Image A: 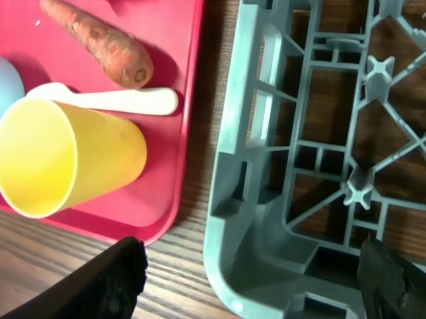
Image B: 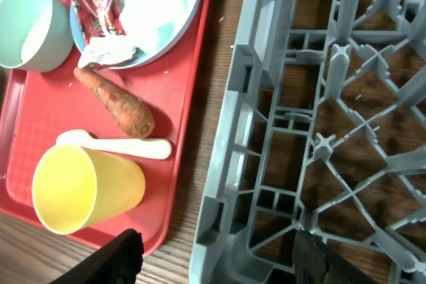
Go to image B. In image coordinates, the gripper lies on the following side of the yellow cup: right.
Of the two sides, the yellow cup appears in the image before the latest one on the left.
